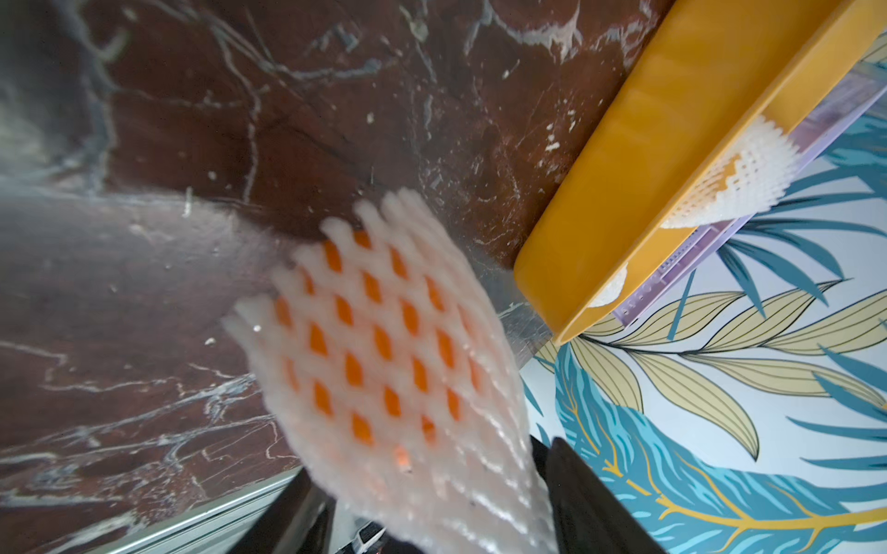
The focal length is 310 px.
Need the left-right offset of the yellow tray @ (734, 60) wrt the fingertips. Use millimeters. 125 mm to the right
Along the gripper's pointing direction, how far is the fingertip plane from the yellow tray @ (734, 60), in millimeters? Roughly 95 mm
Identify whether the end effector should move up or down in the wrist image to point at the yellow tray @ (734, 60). Up
